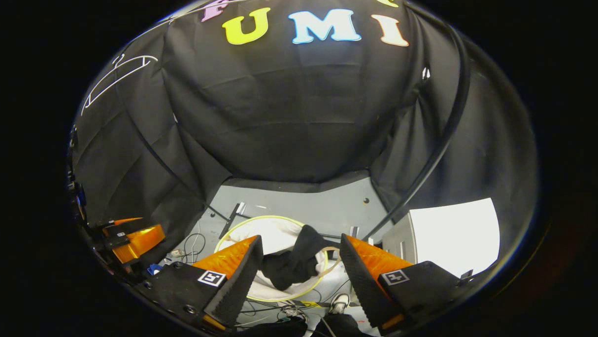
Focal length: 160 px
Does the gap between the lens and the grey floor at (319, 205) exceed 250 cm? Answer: no
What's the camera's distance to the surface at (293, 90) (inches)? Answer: 27.1 in, roughly.
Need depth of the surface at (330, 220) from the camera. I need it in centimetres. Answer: 95.8 cm.
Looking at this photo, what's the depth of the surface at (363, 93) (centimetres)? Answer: Maybe 66.6 cm.
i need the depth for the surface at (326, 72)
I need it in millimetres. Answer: About 614 mm.
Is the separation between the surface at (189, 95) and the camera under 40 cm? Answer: no
